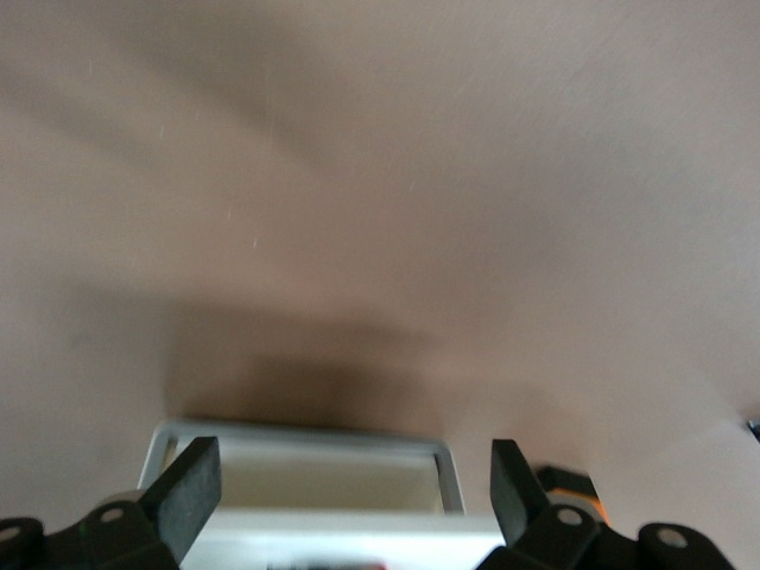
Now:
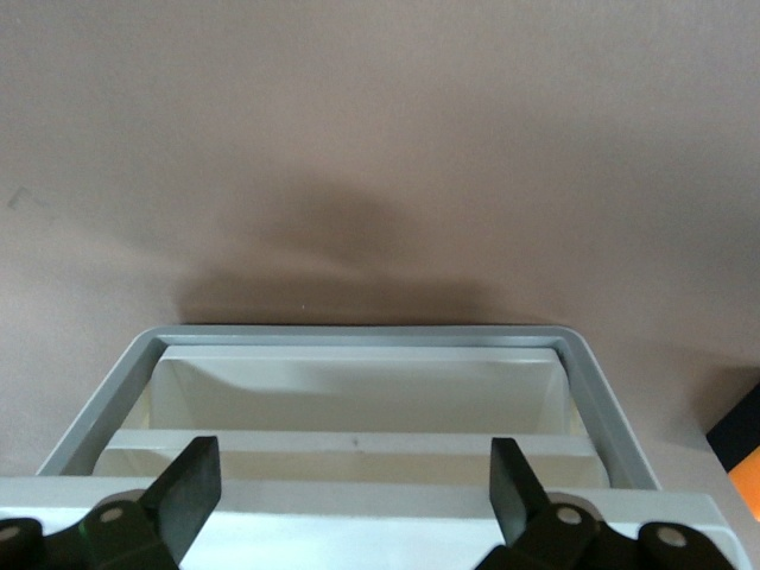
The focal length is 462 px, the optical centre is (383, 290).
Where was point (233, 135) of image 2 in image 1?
[262, 333]
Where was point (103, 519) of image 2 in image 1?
on the gripper
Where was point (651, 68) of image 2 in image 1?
[511, 342]
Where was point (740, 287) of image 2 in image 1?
[535, 428]
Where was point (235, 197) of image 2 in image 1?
[251, 360]
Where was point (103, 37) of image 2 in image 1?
[191, 278]
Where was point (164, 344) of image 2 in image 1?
[171, 435]
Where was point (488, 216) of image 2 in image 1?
[409, 387]
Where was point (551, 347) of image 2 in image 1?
[429, 450]
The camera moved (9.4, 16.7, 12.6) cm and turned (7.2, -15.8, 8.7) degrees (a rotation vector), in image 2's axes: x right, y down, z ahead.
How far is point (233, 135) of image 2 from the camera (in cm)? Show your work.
Same point in image 1: (262, 333)
Lens distortion: small
Without the rotation = (262, 333) rotated by (-7.2, 15.8, -8.7) degrees = (403, 399)
Shift in y = 399 - 135 = 264 px
Pixels from centre = 399 - 290 = 109 px
Depth = (focal length * move down - pixels from centre * move ahead) / shift = (462 * 16.7 - 109 * 12.6) / 264 = (7715.4 - 1373.4) / 264 = 6342 / 264 = 24.0 cm
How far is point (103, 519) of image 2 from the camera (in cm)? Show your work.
Same point in image 1: it moves with the camera, so can't triangulate
Depth by eye ~ 10.3 cm
